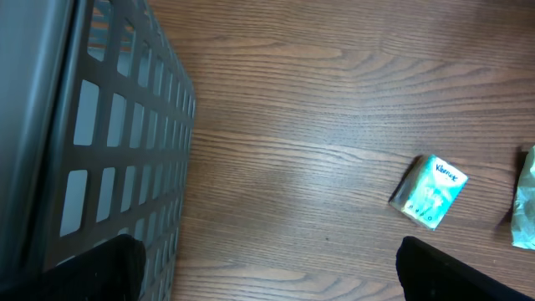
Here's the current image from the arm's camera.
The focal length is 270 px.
how much further forward from the fingertips to the Kleenex pack at [433, 183]
Use millimetres. Tell me briefly. -> 189mm forward.
If I wanted my jaws lined up with the Kleenex pack at [433, 183], how far would I slide sideways? Use millimetres. Answer in a sentence. -> My estimate is 188mm right.
